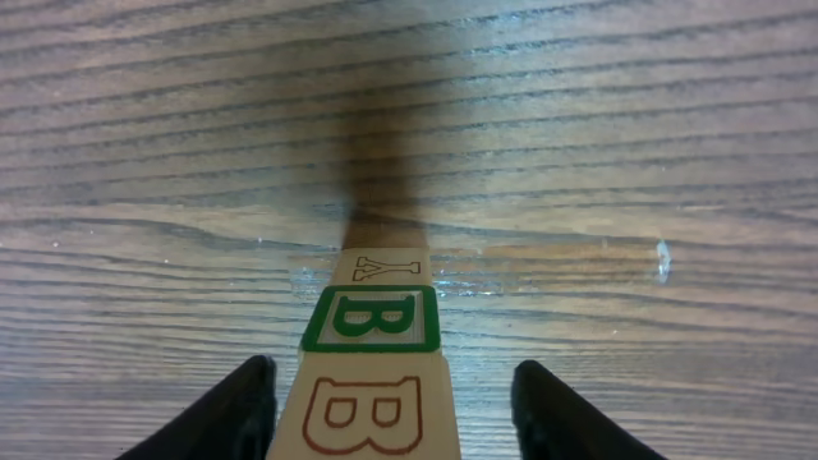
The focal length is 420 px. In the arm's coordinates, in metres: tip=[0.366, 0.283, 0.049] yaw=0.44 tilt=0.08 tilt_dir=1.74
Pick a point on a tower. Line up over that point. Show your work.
Tower: at (371, 352)
Going straight down, the gripper lands at: (402, 277)
Offset right in the picture ~ -0.007 m
Offset up in the picture ~ 0.012 m, after correcting for the viewing angle (in raw pixels, the point is below the landing spot)
Picture right, in the arm's axes = (cos(yaw), sin(yaw)) = (cos(0.44), sin(0.44)) = (0.905, 0.426)
Picture up, in the arm's axes = (-sin(yaw), cos(yaw)) = (-0.426, 0.905)
Move = offset right * picture right + offset up * picture up = -0.007 * (0.905, 0.426) + 0.012 * (-0.426, 0.905) = (-0.011, 0.008) m
New position = tip + move = (0.366, 0.283) + (-0.011, 0.008) = (0.355, 0.291) m
Distance to move = sqrt((-0.011)**2 + 0.008**2) = 0.014 m
Lined up already (within 0.02 m)? 0.014 < 0.02, so yes
